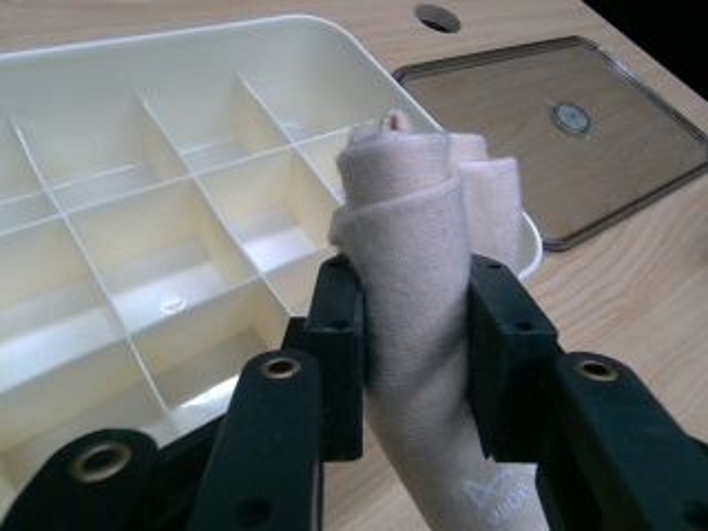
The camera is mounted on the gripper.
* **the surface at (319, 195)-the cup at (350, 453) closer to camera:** not found
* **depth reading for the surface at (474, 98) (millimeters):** 410
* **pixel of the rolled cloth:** (425, 255)
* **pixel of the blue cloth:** no blue cloth in this image
